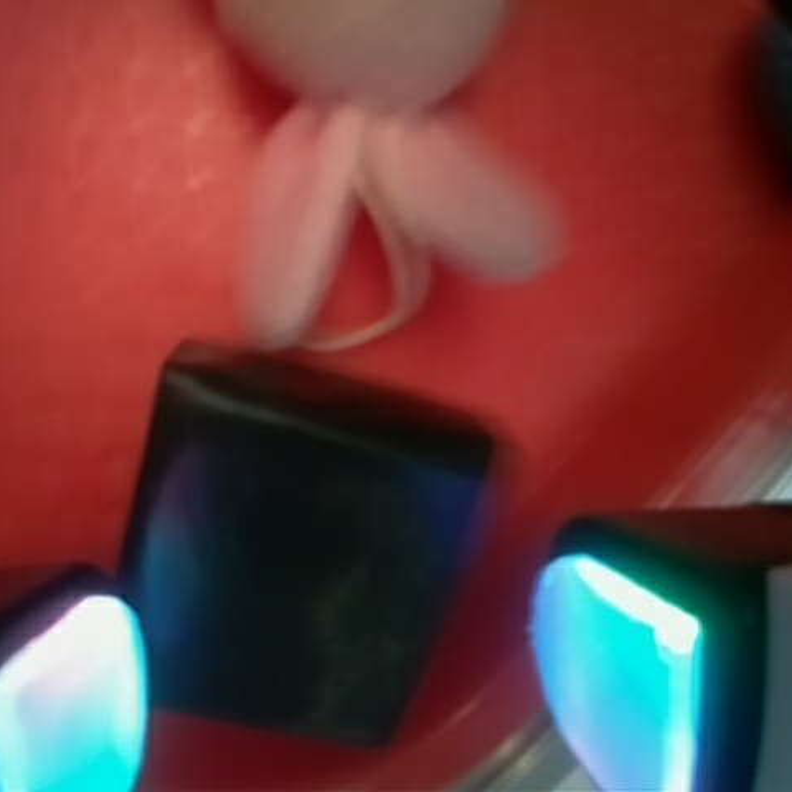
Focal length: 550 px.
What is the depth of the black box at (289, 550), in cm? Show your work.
Actual size ≈ 4.2 cm
Edge pixels: (132, 515), (457, 588)
Apparent size = √((457 - 132)² + (588 - 515)²) = 333 px
Distance = focal length × actual size / apparent size = 550 × 4.2 / 333 = 6.9 cm
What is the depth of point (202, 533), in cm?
6.6
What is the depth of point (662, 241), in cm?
9.3
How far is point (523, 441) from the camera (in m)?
0.094
